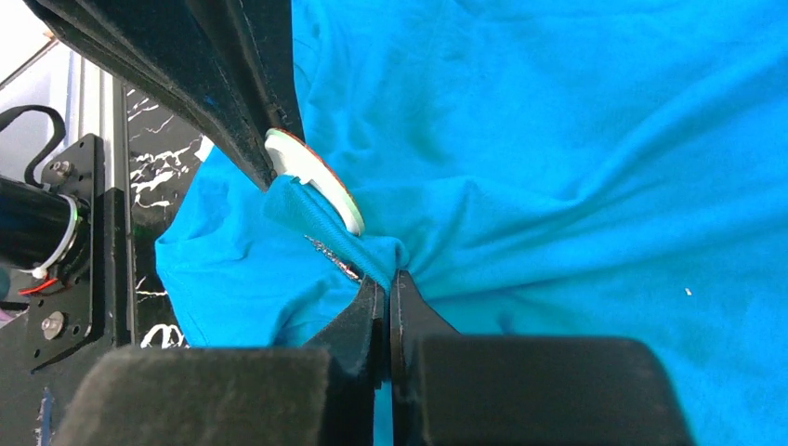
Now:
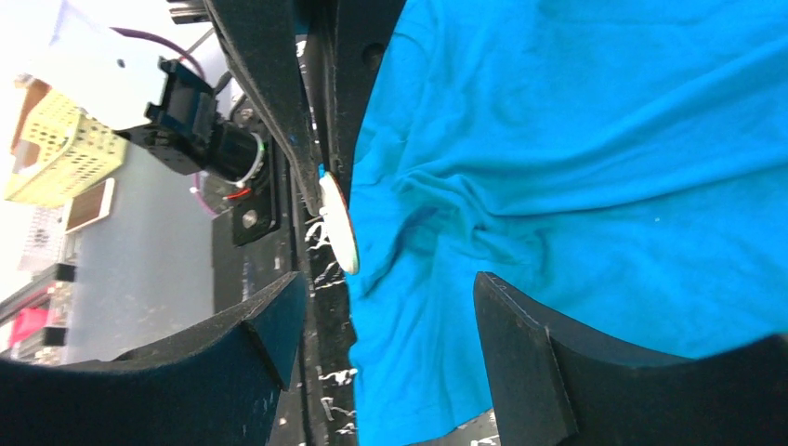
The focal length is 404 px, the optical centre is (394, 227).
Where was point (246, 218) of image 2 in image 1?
[47, 326]
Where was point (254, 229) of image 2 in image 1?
[60, 342]
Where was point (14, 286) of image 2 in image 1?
out of view
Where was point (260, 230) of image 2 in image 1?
[70, 343]
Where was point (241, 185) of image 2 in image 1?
[40, 274]
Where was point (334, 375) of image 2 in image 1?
out of view
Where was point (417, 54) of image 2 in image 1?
[299, 72]
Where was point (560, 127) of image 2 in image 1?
[514, 159]
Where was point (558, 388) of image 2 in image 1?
on the gripper
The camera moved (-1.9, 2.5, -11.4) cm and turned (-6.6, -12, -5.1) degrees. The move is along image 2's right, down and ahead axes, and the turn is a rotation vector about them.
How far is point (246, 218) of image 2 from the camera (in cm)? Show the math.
In image 1: (47, 326)
Lens distortion: small
With the camera's turn undone = (47, 326) rotated by (6.6, 12, 5.1) degrees = (173, 245)
Disparity in x = 173 − 246 = -73 px
Pixels from centre = 173 − 394 = -221 px
Depth = (focal length × move right − pixels from centre × move ahead) / disparity = (404 × (-1.9) − (-221) × (-11.4)) / (-73) = (-767.6 − 2519.4) / (-73) = -3287 / (-73) = 45.0 cm
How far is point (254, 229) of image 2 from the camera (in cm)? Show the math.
In image 1: (60, 342)
Lens distortion: small
With the camera's turn undone = (60, 342) rotated by (6.6, 12, 5.1) degrees = (182, 259)
Disparity in x = 182 − 254 = -72 px
Pixels from centre = 182 − 394 = -212 px
Depth = (focal length × move right − pixels from centre × move ahead) / disparity = (404 × (-1.9) − (-212) × (-11.4)) / (-72) = (-767.6 − 2416.8) / (-72) = -3184.4 / (-72) = 44.2 cm
